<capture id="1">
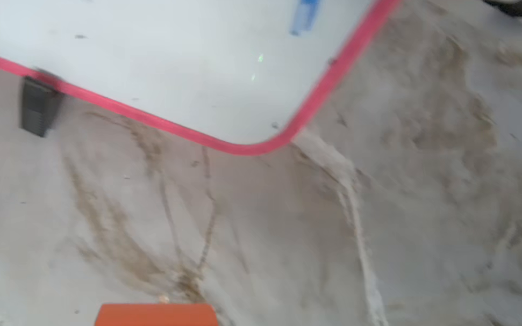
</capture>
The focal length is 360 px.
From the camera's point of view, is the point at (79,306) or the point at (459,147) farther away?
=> point at (459,147)
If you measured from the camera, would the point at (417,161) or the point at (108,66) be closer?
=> point at (108,66)
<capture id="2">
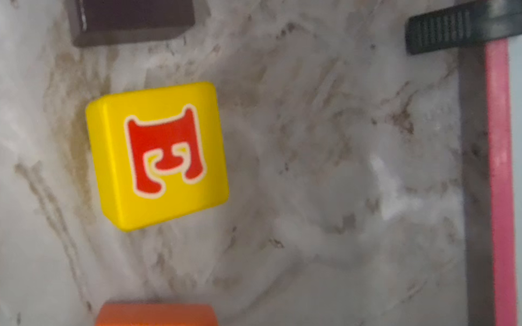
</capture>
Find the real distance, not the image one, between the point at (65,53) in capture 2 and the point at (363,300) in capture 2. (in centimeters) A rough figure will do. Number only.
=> 13
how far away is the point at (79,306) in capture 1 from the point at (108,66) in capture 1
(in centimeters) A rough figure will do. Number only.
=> 11
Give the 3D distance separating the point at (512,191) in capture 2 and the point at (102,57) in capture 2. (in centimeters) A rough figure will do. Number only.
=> 15
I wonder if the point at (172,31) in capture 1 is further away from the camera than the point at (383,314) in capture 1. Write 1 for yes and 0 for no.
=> 0
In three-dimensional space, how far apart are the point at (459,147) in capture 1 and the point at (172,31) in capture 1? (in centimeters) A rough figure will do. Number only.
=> 18
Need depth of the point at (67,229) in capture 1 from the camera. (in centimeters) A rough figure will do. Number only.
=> 16
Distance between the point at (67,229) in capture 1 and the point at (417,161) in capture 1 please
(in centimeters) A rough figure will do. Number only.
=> 19
